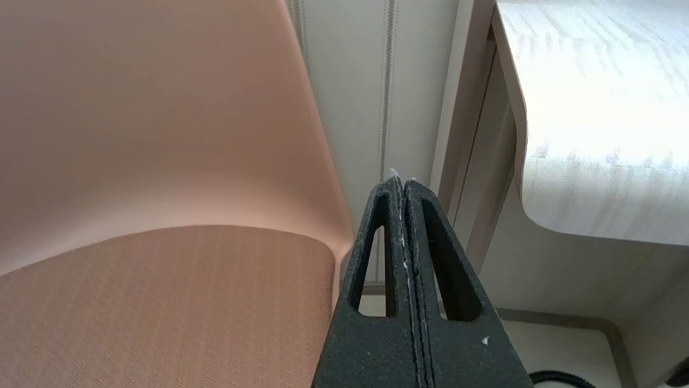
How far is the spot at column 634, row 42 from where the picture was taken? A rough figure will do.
12 inches
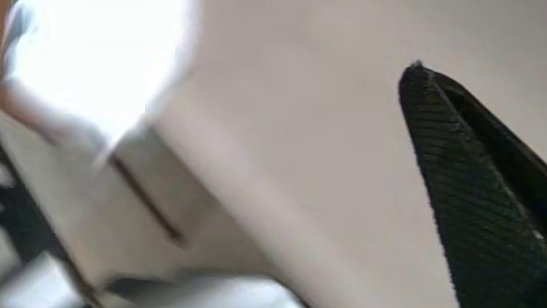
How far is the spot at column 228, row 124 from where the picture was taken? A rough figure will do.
17 inches
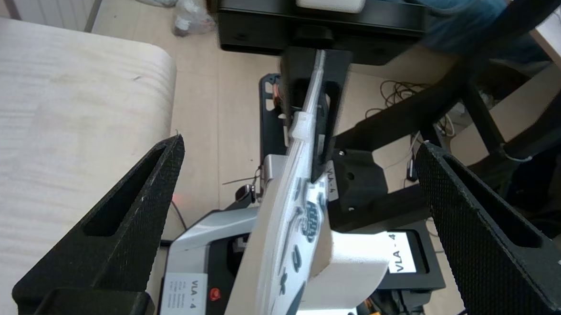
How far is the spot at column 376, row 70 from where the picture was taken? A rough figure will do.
70 inches
